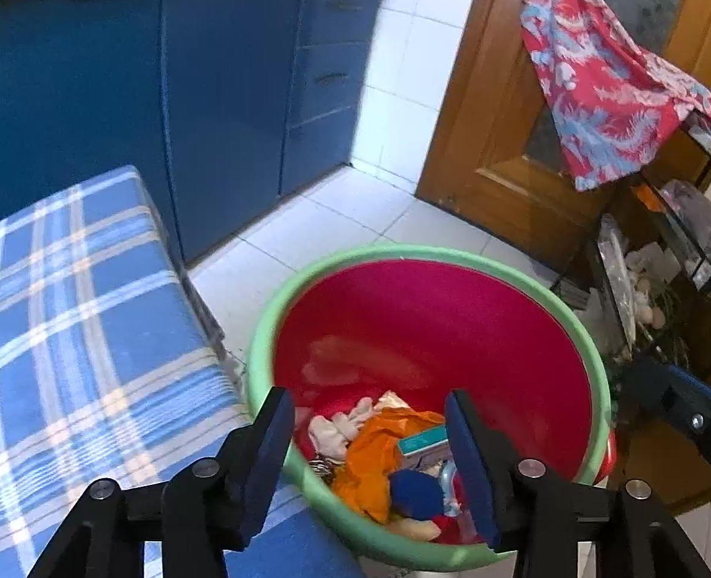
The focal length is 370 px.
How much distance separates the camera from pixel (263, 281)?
Approximately 96cm
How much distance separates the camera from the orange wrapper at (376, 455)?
Approximately 34cm
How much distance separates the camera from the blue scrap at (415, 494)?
Approximately 32cm
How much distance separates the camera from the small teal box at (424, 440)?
Approximately 34cm
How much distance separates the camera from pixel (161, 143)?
Approximately 63cm
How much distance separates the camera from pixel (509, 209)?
Approximately 114cm
